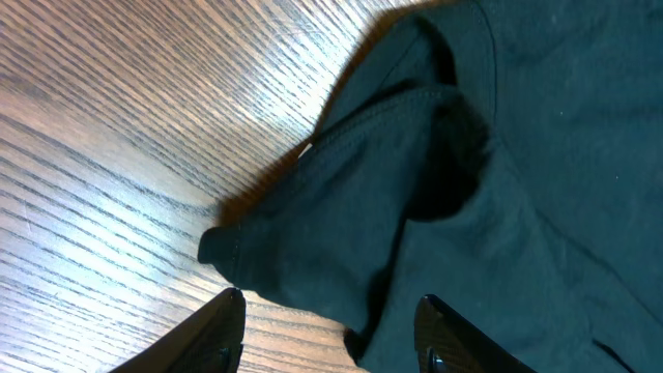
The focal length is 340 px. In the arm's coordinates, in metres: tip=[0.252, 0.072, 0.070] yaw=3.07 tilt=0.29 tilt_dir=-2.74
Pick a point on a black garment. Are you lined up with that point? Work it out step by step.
Black garment: at (505, 223)
Where the gripper would land: (294, 216)
Offset right in the image ≈ 0.107 m
Offset up in the image ≈ -0.009 m
Image right, in the arm's axes = (cos(yaw), sin(yaw)) = (cos(3.07), sin(3.07)) = (-0.997, 0.072)
Image up, in the arm's axes = (-sin(yaw), cos(yaw)) = (-0.072, -0.997)
Move = offset right × image right + offset up × image up = 0.107 × (-0.997, 0.072) + (-0.009) × (-0.072, -0.997) = (-0.106, 0.017) m
New position = tip + move = (0.252, 0.072) + (-0.106, 0.017) = (0.146, 0.089) m
Length of the move = √((-0.106)² + 0.017²) = 0.107 m
Lined up (within 0.02 m)? 0.107 ≥ 0.02, so no
